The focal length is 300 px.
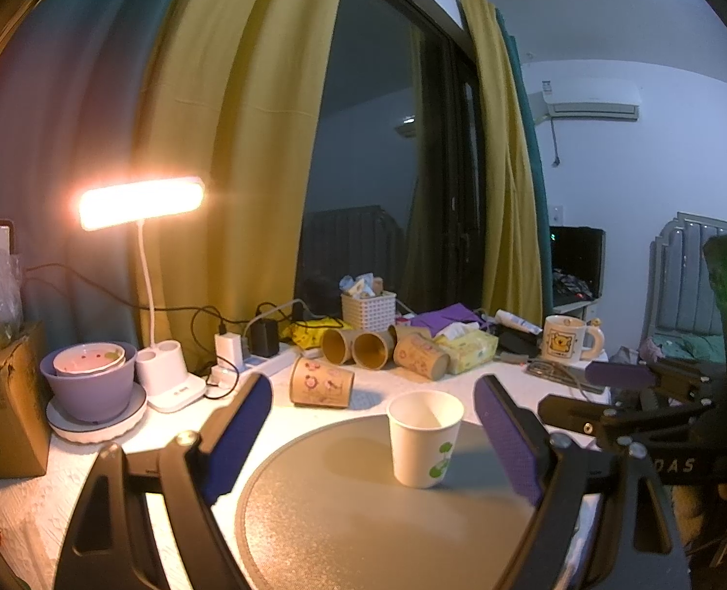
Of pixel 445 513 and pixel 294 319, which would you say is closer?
pixel 445 513

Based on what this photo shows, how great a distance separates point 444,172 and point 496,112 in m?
0.393

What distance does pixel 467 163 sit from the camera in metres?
1.183

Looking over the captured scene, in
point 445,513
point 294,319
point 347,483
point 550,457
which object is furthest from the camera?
point 294,319

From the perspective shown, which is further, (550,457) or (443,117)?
(443,117)

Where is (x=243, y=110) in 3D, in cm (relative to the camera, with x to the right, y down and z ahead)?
(-21.1, -32.5, 42.1)

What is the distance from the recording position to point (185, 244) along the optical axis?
1.411ft

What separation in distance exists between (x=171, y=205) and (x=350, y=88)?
858mm

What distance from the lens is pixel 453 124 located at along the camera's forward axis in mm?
1133

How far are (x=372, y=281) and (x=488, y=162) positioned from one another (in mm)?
851

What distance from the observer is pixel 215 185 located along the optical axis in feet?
1.495

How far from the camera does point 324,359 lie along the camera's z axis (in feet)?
1.950

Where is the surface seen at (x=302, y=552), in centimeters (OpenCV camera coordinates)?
(-4.8, 19.8, 16.2)

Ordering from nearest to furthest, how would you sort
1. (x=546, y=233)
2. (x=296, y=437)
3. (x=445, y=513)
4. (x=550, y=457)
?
1. (x=550, y=457)
2. (x=445, y=513)
3. (x=296, y=437)
4. (x=546, y=233)

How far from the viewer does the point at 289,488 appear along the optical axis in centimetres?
23.8

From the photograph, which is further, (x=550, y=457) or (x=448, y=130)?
(x=448, y=130)

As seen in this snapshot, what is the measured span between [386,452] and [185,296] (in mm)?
398

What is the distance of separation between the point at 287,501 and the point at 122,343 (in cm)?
34.2

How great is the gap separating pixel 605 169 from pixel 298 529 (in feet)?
8.261

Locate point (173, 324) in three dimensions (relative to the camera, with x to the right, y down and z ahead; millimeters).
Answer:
(-317, 47, 424)

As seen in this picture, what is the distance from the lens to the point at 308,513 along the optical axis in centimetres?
20.8

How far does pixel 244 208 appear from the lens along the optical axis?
47.6cm

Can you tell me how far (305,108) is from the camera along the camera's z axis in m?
0.481
